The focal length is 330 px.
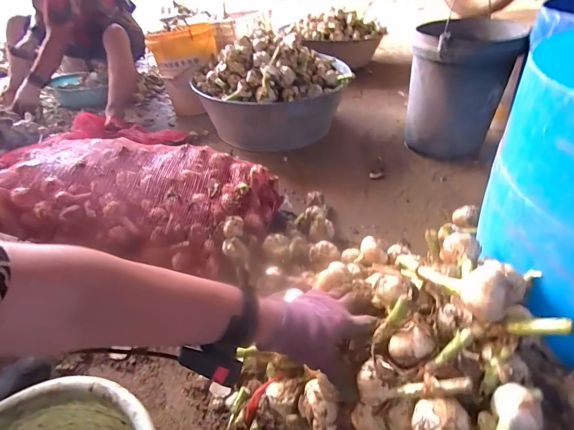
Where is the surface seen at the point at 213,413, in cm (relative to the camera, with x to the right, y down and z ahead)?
(-12.3, 33.2, 54.8)

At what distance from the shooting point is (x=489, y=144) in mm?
1133

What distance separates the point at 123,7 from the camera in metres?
1.852

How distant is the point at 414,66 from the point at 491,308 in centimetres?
90.3

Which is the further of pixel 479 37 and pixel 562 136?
pixel 479 37

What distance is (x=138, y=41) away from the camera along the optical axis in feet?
6.132

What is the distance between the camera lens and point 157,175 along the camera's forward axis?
2.617ft

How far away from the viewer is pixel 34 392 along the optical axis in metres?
0.471

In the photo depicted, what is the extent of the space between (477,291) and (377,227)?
519mm

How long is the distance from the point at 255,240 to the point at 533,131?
1.599ft

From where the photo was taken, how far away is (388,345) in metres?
0.388

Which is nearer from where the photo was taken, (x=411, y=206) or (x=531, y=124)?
(x=531, y=124)

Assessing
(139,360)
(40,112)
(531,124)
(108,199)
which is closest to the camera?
(531,124)

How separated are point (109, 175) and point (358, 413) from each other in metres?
0.749

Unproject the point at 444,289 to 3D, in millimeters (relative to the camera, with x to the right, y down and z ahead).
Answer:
(203, 97, 425)

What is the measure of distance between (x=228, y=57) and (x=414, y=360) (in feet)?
3.799

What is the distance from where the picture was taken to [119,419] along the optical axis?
1.602 ft

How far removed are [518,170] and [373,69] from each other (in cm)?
169.0

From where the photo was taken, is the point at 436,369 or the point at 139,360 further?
the point at 139,360

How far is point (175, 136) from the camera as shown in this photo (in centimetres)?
135.3

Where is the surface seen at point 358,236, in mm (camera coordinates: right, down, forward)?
(194, 59, 887)

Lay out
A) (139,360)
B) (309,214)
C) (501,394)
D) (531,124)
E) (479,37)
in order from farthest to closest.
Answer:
(479,37) > (309,214) > (139,360) > (531,124) > (501,394)

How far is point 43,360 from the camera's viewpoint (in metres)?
0.609
